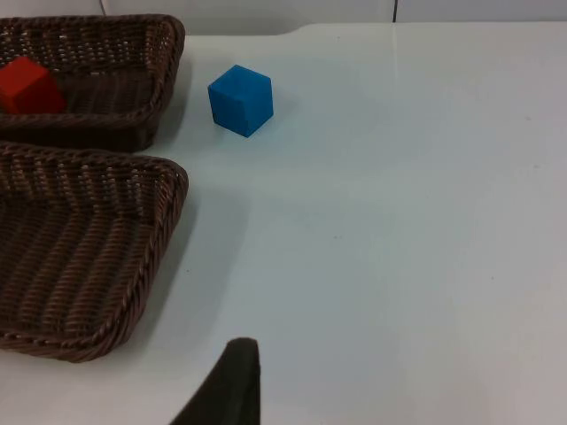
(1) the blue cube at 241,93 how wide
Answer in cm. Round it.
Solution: 8 cm wide.
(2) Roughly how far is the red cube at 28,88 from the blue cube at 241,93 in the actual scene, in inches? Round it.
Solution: I'd say 9 in.
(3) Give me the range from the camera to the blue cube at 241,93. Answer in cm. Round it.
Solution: 56 cm, roughly.
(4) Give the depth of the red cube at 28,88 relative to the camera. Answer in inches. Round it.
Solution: I'd estimate 22 in.
